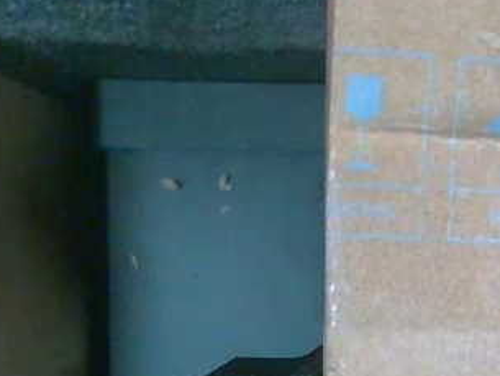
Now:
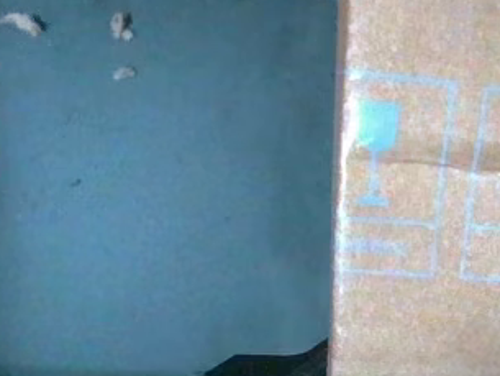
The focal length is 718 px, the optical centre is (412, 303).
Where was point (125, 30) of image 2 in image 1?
[227, 184]
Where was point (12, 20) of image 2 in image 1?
[162, 182]
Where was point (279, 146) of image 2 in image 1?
[318, 249]
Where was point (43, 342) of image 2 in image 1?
out of view
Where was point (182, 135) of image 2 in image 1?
[260, 245]
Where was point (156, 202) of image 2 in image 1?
[243, 287]
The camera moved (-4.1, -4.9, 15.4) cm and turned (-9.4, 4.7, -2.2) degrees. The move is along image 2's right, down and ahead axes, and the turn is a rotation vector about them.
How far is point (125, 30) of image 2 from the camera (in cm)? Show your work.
Match in image 1: (227, 184)
Lens distortion: small
Without the rotation = (227, 184) rotated by (9.4, -4.7, 2.2) degrees = (160, 45)
Shift in x = 160 - 125 = 35 px
Pixels from centre = 160 - 412 = -252 px
Depth = (focal length × move right - pixels from centre × move ahead) / shift = (718 × (-4.1) - (-252) × 15.4) / 35 = (-2943.8 - (-3880.8)) / 35 = 937 / 35 = 26.8 cm
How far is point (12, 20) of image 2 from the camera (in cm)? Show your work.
Match in image 1: (162, 182)
Lens distortion: too large to triangulate
Depth ≈ 25.8 cm
